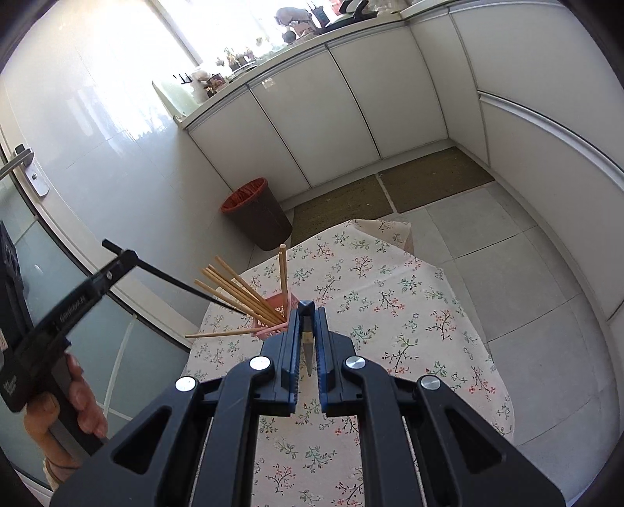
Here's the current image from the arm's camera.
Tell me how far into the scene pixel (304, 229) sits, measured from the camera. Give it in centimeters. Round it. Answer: 118 centimeters
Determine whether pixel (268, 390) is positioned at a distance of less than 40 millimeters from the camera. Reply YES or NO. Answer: NO
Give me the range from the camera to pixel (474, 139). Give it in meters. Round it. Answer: 0.72 meters
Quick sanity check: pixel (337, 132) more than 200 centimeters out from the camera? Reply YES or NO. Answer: NO
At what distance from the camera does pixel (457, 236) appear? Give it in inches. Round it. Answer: 28 inches
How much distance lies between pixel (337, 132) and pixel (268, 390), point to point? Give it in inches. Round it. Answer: 46 inches
